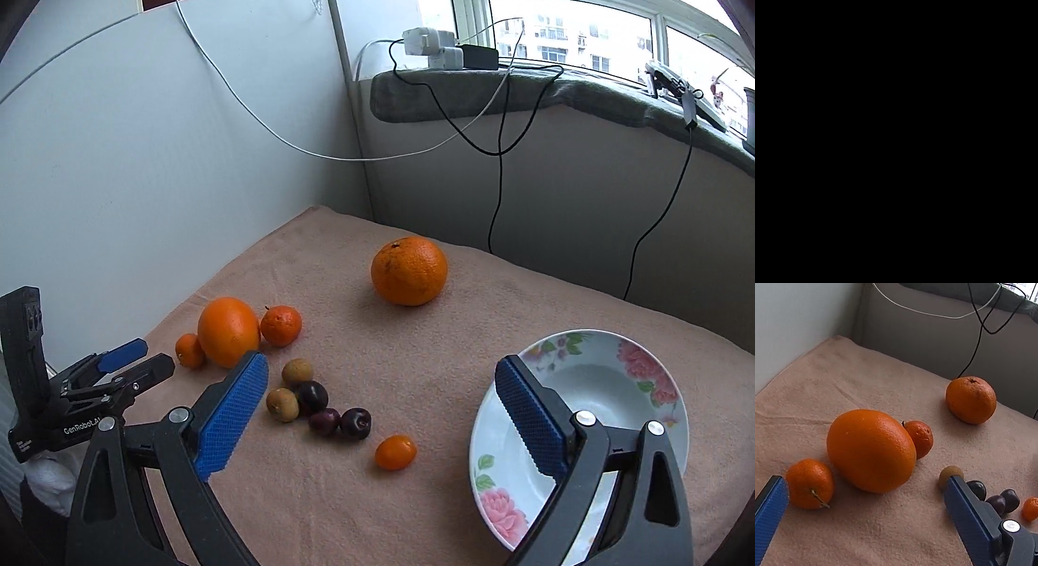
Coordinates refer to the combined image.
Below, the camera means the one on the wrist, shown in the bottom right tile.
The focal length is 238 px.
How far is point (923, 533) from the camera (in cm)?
17.2
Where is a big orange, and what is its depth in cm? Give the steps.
Pixel: (871, 450)
Opposite edges: (826, 439), (916, 462)
Apparent size = √((916 - 826)² + (462 - 439)²) = 93 px
Actual size ≈ 7.4 cm
Depth = focal length × actual size / apparent size = 238 × 7.4 / 93 = 18.9 cm
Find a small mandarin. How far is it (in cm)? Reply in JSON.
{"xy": [810, 484], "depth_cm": 15.7}
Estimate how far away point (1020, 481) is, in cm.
24.5
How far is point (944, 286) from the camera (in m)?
0.42
